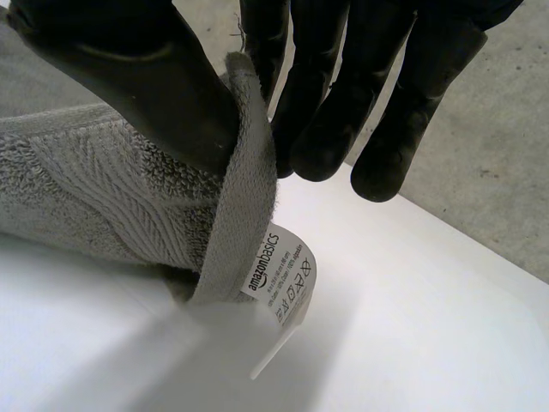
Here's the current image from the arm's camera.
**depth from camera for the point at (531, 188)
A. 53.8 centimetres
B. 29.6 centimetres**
A

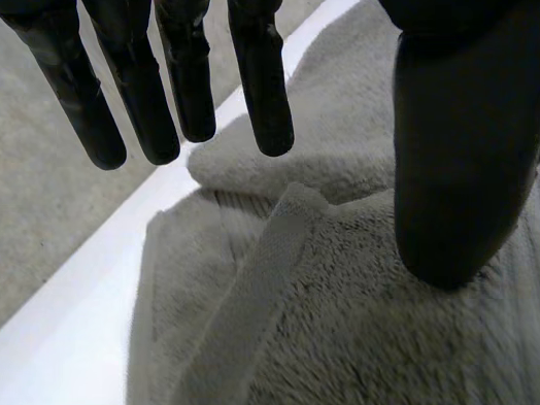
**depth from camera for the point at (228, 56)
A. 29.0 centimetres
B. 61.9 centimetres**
B

